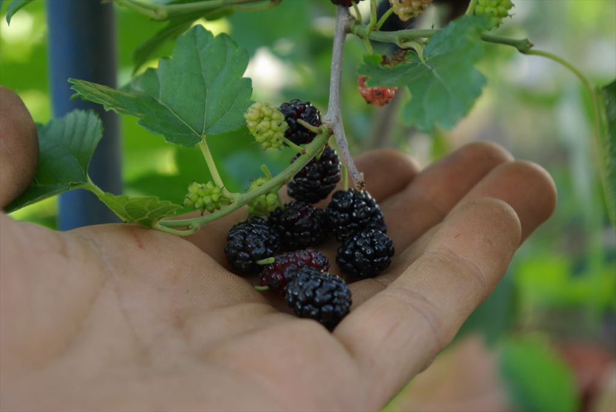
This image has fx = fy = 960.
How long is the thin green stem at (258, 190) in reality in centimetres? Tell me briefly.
Around 6.1 cm, longest side.
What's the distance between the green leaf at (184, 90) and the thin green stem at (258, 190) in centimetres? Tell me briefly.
Somewhere around 4.9 cm.
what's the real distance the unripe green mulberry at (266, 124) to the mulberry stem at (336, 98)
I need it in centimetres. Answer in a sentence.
The distance is about 2.5 cm.
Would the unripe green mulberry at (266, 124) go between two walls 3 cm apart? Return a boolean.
true
